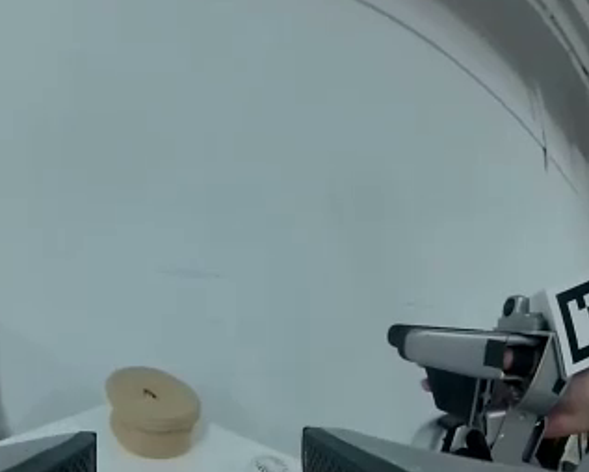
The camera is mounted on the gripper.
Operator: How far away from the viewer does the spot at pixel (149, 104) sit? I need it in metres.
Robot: Around 0.644 m.
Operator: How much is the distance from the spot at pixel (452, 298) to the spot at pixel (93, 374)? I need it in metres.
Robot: Around 1.284 m.
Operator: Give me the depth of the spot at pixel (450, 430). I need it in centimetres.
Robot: Around 108.6 cm.
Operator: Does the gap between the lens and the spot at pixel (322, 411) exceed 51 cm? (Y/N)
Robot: Y.
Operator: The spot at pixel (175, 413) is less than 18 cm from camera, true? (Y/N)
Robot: N.
